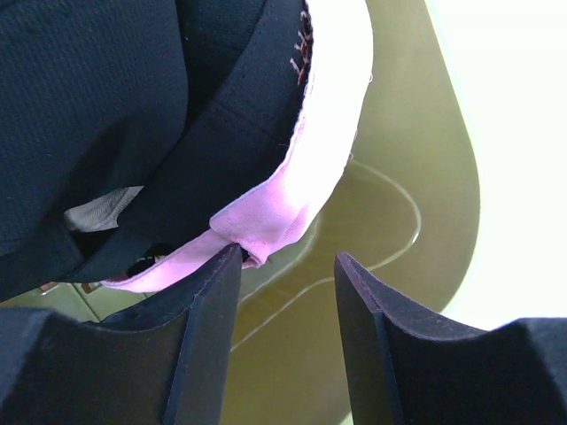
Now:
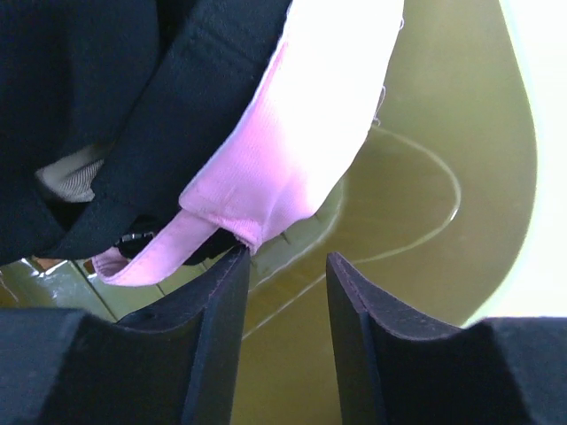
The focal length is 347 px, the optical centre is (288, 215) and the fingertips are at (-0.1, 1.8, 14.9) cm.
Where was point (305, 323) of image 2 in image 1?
[288, 335]
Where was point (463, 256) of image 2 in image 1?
[424, 273]
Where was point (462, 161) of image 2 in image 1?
[421, 190]
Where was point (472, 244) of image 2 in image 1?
[431, 263]
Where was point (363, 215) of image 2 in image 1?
[338, 236]
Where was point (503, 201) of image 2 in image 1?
[455, 224]
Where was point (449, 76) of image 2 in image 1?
[408, 119]
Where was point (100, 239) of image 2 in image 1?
[116, 265]
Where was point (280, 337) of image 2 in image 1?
[265, 349]
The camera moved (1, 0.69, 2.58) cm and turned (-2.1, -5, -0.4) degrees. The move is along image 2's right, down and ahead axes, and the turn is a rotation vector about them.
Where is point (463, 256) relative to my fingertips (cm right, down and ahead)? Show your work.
In image 1: (424, 273)
Lens distortion: small
With the camera's turn undone = (424, 273) rotated by (2.1, 5, 0.4) degrees = (459, 263)
Disparity in y = 263 - 256 = 7 px, too small to triangulate
Estimated depth ~ 17.7 cm
Right of the camera = (x - centre x) * depth / focal length = (463 - 288) * 17.7 / 347 = 8.9 cm
Down from the camera = (y - centre y) * depth / focal length = (256 - 215) * 17.7 / 347 = 2.1 cm
Offset = (right, down, depth) - fingertips = (8.9, 2.1, 17.7) - (-0.1, 1.8, 14.9) = (9.0, 0.3, 2.8) cm
Between the fingers? no
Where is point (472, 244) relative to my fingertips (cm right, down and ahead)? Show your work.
In image 1: (431, 263)
Lens distortion: small
With the camera's turn undone = (431, 263) rotated by (2.1, 5, 0.4) degrees = (467, 253)
Disparity in y = 253 - 244 = 9 px, too small to triangulate
Estimated depth ~ 17.7 cm
Right of the camera = (x - centre x) * depth / focal length = (472 - 288) * 17.7 / 347 = 9.4 cm
Down from the camera = (y - centre y) * depth / focal length = (244 - 215) * 17.7 / 347 = 1.5 cm
Offset = (right, down, depth) - fingertips = (9.4, 1.5, 17.7) - (-0.1, 1.8, 14.9) = (9.5, -0.3, 2.8) cm
Between the fingers? no
